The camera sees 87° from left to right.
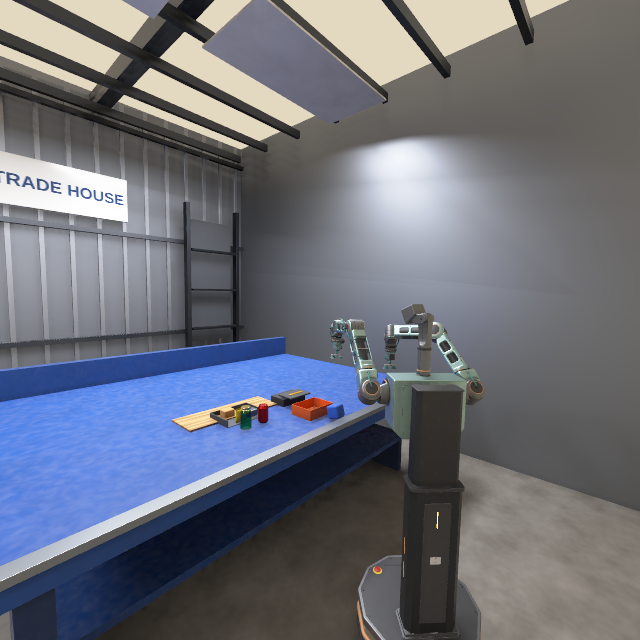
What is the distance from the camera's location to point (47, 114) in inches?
155.66

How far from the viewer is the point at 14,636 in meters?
0.981

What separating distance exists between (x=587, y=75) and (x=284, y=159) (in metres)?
3.714

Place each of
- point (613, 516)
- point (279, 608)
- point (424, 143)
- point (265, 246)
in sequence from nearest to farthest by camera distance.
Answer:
point (279, 608) → point (613, 516) → point (424, 143) → point (265, 246)

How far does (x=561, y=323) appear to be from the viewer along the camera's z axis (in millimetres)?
2973

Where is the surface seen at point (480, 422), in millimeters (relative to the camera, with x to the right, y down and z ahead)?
(1662, 1061, 3471)

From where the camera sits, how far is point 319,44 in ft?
9.224

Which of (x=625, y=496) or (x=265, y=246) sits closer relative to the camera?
(x=625, y=496)

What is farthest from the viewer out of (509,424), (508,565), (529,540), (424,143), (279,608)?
(424,143)

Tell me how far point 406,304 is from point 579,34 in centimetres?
273.4

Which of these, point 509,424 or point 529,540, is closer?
point 529,540

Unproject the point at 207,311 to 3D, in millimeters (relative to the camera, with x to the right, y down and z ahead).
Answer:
(-1836, -139, 5472)

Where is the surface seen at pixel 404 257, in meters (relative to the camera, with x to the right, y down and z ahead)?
(0.995, -0.736, 3.946)

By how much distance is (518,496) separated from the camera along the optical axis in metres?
2.867

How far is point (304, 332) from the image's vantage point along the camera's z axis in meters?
5.109

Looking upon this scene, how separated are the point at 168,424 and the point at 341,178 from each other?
3.738 meters

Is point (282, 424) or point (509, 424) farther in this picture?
point (509, 424)

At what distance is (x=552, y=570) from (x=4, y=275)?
567.1 centimetres

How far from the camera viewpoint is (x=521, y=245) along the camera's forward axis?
10.324 feet

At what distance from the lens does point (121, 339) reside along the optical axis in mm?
4712

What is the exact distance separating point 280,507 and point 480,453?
7.897ft

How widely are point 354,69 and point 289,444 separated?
3.501m

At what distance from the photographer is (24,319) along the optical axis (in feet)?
12.882
